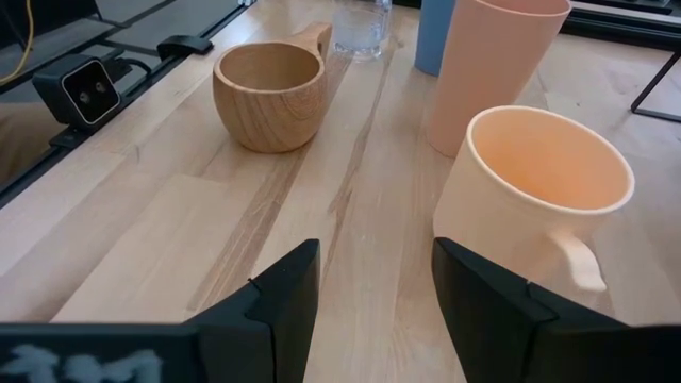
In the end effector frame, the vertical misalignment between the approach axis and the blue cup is 9 cm up.
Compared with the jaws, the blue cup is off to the right.
